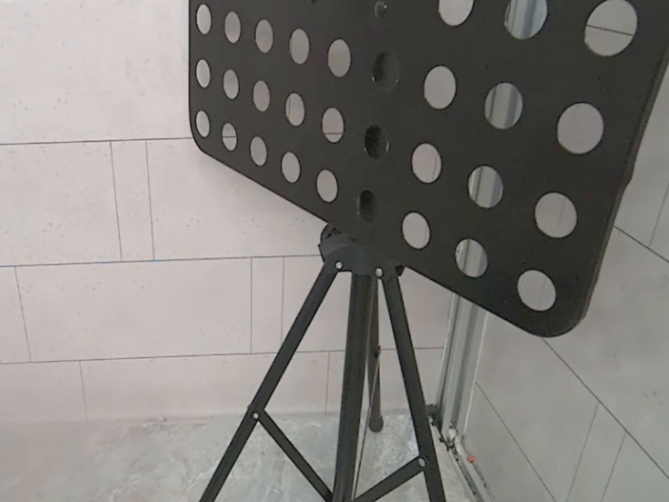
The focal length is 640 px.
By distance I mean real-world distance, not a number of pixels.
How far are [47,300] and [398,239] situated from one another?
0.444 m

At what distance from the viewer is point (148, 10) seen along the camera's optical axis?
0.603m

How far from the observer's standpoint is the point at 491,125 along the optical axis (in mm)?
383

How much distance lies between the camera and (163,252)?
698mm

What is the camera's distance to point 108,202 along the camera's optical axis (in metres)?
0.663

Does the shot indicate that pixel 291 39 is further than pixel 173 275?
No

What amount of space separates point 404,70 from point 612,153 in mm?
137

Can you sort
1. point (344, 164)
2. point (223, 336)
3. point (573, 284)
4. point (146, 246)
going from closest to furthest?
point (573, 284) → point (344, 164) → point (146, 246) → point (223, 336)

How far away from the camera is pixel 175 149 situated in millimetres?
659

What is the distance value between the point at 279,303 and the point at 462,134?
40.3cm

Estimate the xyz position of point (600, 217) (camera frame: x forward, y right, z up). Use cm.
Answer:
(34.6, 12.5, 1.4)

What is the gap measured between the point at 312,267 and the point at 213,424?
215 mm

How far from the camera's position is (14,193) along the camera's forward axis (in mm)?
636

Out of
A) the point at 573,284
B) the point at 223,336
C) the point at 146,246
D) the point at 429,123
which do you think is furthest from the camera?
the point at 223,336

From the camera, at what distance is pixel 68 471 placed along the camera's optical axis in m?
0.661

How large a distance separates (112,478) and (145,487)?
0.129 ft

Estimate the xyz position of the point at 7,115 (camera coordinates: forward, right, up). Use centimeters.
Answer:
(60.6, -33.5, 12.8)

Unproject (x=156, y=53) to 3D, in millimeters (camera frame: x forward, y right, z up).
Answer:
(620, -180, 181)

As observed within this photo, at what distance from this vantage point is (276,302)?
753 mm

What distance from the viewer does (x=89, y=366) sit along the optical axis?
0.732 meters

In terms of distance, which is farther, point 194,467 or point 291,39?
point 194,467

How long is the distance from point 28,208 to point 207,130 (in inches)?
8.83

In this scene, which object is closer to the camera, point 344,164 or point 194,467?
point 344,164
